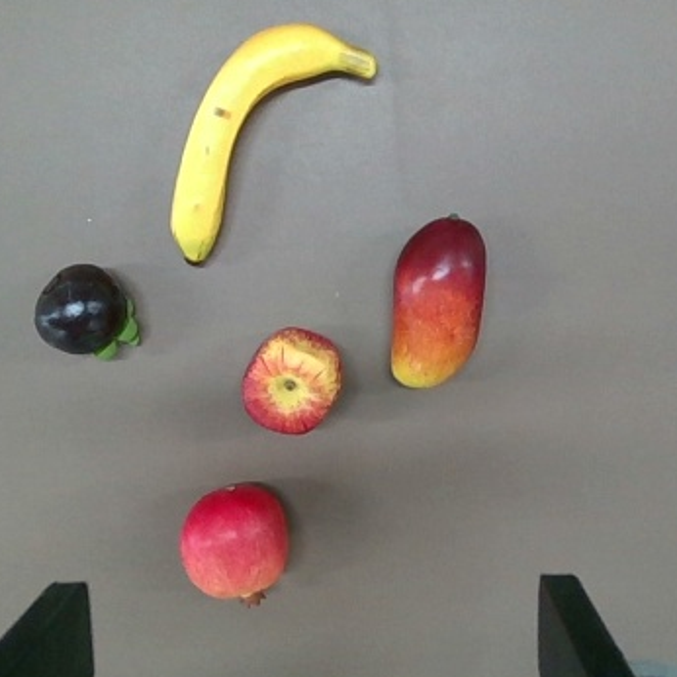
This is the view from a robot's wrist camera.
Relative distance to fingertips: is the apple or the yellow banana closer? the apple
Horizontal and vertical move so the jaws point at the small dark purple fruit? 0.182 m left, 0.030 m up
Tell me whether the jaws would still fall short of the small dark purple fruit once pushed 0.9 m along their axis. no
